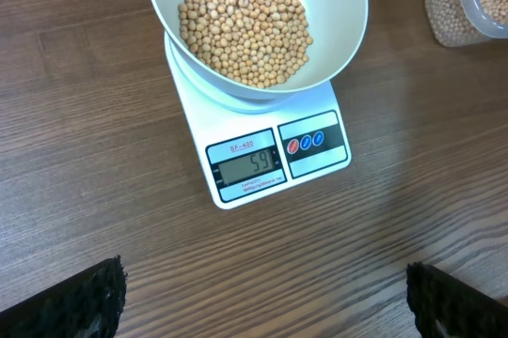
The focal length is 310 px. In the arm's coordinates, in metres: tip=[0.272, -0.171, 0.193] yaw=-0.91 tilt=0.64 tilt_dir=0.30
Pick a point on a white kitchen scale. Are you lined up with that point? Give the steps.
White kitchen scale: pixel (267, 150)
Going straight down, the gripper lands at: (216, 232)
Offset right in the picture ≈ 0.044 m
Offset up in the picture ≈ 0.079 m
Picture right, in the arm's axes = (cos(yaw), sin(yaw)) = (cos(-0.91), sin(-0.91)) = (0.614, -0.790)
Picture up, in the arm's axes = (-sin(yaw), cos(yaw)) = (0.790, 0.614)
Move = offset right · picture right + offset up · picture up = 0.044 · (0.614, -0.790) + 0.079 · (0.790, 0.614) = (0.089, 0.014) m
New position = tip + move = (0.272, -0.171) + (0.089, 0.014) = (0.361, -0.157) m
Length of the move = √(0.089² + 0.014²) = 0.090 m
Lined up (within 0.02 m)? 0.090 ≥ 0.02, so no
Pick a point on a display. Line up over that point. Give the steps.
Display: pixel (252, 164)
Going straight down, the gripper lands at: (216, 232)
Offset right in the picture ≈ 0.029 m
Offset up in the picture ≈ 0.065 m
Picture right, in the arm's axes = (cos(yaw), sin(yaw)) = (cos(-0.91), sin(-0.91)) = (0.614, -0.790)
Picture up, in the arm's axes = (-sin(yaw), cos(yaw)) = (0.790, 0.614)
Move = offset right · picture right + offset up · picture up = 0.029 · (0.614, -0.790) + 0.065 · (0.790, 0.614) = (0.069, 0.017) m
New position = tip + move = (0.272, -0.171) + (0.069, 0.017) = (0.341, -0.154) m
Length of the move = √(0.069² + 0.017²) = 0.071 m
Already lined up (within 0.02 m)? 0.071 ≥ 0.02, so no
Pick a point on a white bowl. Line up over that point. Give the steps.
White bowl: pixel (336, 17)
Going straight down, the gripper lands at: (216, 232)
Offset right in the picture ≈ 0.091 m
Offset up in the picture ≈ 0.193 m
Picture right, in the arm's axes = (cos(yaw), sin(yaw)) = (cos(-0.91), sin(-0.91)) = (0.614, -0.790)
Picture up, in the arm's axes = (-sin(yaw), cos(yaw)) = (0.790, 0.614)
Move = offset right · picture right + offset up · picture up = 0.091 · (0.614, -0.790) + 0.193 · (0.790, 0.614) = (0.208, 0.047) m
New position = tip + move = (0.272, -0.171) + (0.208, 0.047) = (0.480, -0.124) m
Length of the move = √(0.208² + 0.047²) = 0.213 m
Already lined up (within 0.02 m)? 0.213 ≥ 0.02, so no
